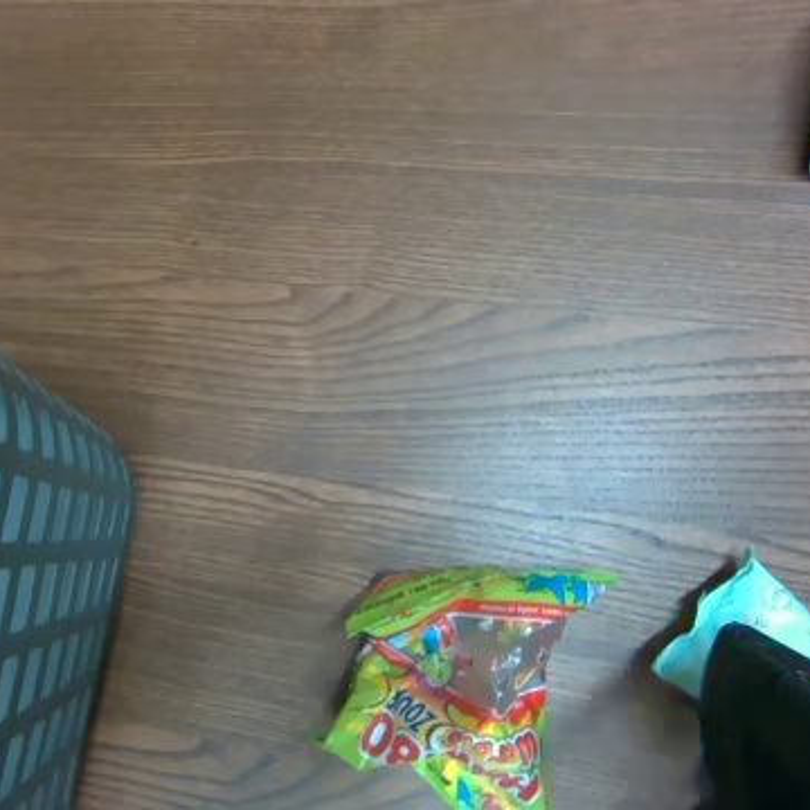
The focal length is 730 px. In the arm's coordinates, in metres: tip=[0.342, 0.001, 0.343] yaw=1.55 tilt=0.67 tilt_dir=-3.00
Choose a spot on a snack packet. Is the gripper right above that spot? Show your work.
Snack packet: pixel (442, 716)
Where the gripper would land: (375, 584)
Error right in the image ≈ 0.035 m
Error up in the image ≈ -0.067 m
Image right, in the arm's axes = (cos(yaw), sin(yaw)) = (cos(1.55), sin(1.55)) = (0.021, 1.000)
Image up, in the arm's axes = (-sin(yaw), cos(yaw)) = (-1.000, 0.021)
Move = error right × image right + error up × image up = 0.035 × (0.021, 1.000) + (-0.067) × (-1.000, 0.021) = (0.068, 0.034) m
Target = tip + move = (0.342, 0.001) + (0.068, 0.034) = (0.410, 0.035) m
Distance to move = √(0.068² + 0.034²) = 0.076 m
Lined up (within 0.02 m)? 0.076 ≥ 0.02, so no
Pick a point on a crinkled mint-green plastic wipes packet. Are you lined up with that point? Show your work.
Crinkled mint-green plastic wipes packet: pixel (750, 599)
Where the gripper would land: (375, 584)
Error right in the image ≈ 0.205 m
Error up in the image ≈ -0.006 m
Image right, in the arm's axes = (cos(yaw), sin(yaw)) = (cos(1.55), sin(1.55)) = (0.021, 1.000)
Image up, in the arm's axes = (-sin(yaw), cos(yaw)) = (-1.000, 0.021)
Move = error right × image right + error up × image up = 0.205 × (0.021, 1.000) + (-0.006) × (-1.000, 0.021) = (0.010, 0.205) m
Target = tip + move = (0.342, 0.001) + (0.010, 0.205) = (0.352, 0.206) m
Distance to move = √(0.010² + 0.205²) = 0.205 m
Lined up (within 0.02 m)? 0.205 ≥ 0.02, so no
